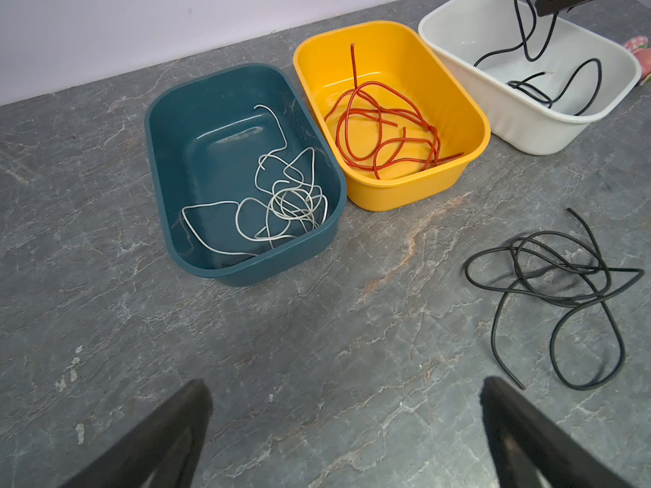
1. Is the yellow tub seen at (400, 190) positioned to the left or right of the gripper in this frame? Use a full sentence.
In the photo, the yellow tub seen at (400, 190) is found to the right of the gripper.
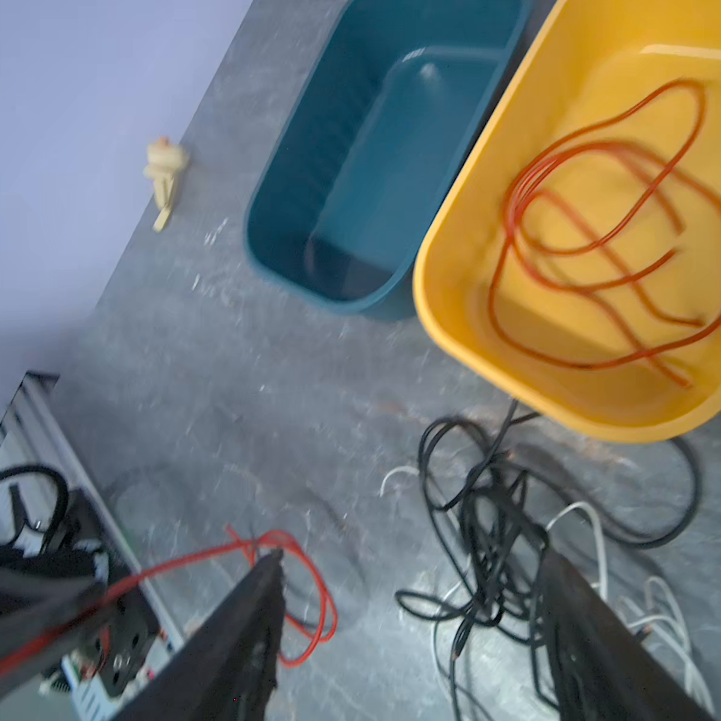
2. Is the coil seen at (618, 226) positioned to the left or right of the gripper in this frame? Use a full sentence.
In the photo, the coil seen at (618, 226) is found to the right of the gripper.
